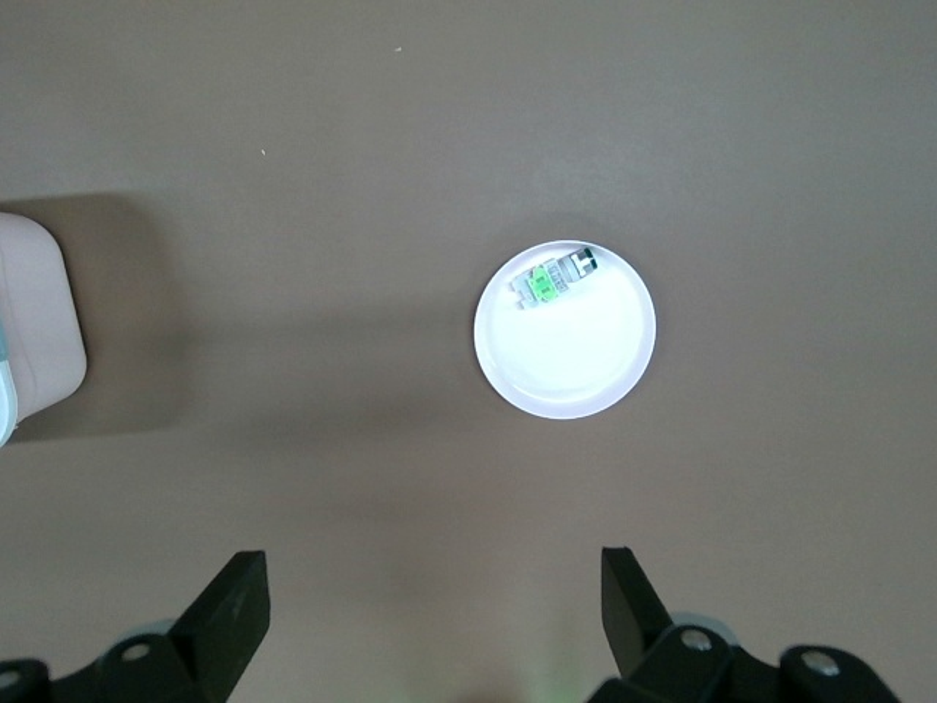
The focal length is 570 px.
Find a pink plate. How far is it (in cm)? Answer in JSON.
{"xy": [564, 368], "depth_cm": 60.0}
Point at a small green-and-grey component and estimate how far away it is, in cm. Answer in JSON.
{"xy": [552, 280], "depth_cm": 55.4}
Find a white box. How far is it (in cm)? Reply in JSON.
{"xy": [37, 330], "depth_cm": 52.6}
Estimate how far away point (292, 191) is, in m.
0.57
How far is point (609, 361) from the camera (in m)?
0.60
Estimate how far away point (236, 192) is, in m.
0.57
